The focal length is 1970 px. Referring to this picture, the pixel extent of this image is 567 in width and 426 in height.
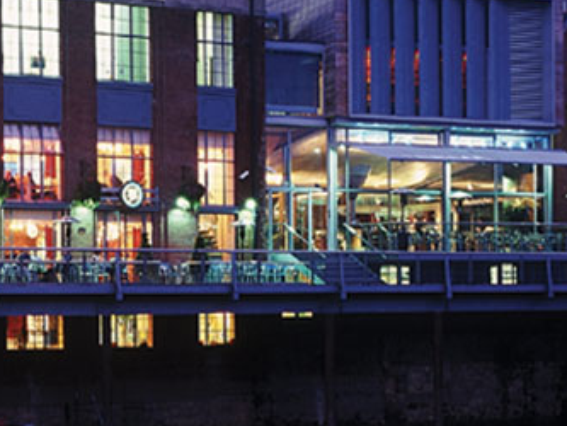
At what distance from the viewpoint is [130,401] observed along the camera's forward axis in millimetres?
48308

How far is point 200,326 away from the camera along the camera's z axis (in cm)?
4997

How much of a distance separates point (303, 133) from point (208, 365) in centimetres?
904

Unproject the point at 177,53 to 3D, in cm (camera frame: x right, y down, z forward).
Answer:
(-285, -428, 5272)

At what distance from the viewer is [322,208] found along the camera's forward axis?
5668cm

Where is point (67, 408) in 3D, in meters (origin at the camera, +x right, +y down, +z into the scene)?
(-5.24, 4.72, 47.46)

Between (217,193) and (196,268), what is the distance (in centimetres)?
799

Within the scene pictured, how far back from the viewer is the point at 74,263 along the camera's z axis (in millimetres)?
44189

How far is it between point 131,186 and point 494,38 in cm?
1459

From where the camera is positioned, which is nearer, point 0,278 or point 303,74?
point 0,278

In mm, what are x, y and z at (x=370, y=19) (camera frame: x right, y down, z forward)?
(2491, -5624, 57442)

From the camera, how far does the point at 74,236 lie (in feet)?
167

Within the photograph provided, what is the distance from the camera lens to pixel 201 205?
5262cm

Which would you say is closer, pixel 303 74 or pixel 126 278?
pixel 126 278

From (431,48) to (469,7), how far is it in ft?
6.74

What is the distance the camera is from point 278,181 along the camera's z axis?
183ft

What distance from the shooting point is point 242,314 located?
48512mm

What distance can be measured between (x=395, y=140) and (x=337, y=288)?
1099cm

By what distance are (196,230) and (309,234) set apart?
4676 mm

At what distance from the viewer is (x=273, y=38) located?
57.3m
